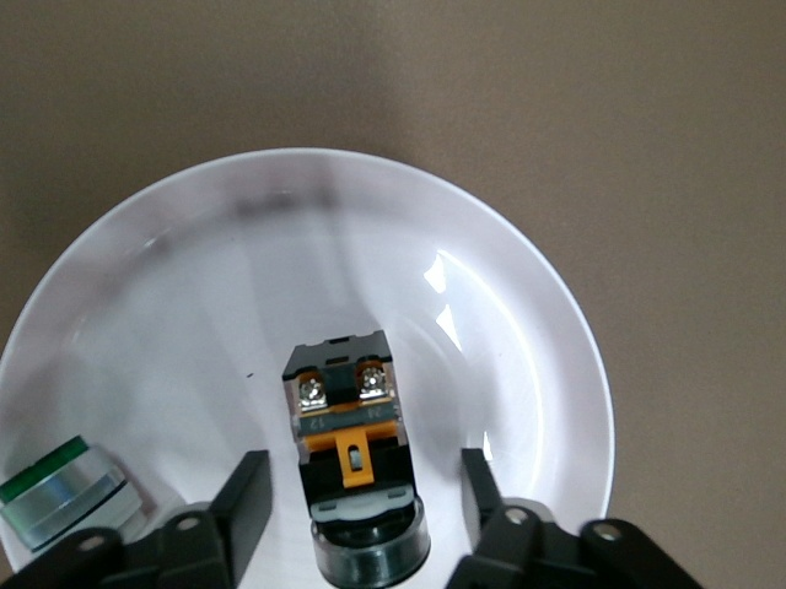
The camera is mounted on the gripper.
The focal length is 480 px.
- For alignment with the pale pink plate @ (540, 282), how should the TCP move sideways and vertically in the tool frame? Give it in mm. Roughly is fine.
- 55 mm to the right; 66 mm up
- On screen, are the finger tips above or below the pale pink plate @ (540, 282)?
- below
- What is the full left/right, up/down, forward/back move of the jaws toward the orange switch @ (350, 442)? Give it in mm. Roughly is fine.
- 1 mm to the left; 26 mm up; 37 mm back
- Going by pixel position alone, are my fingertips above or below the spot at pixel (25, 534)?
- above
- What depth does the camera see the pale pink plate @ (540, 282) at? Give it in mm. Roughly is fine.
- about 144 mm
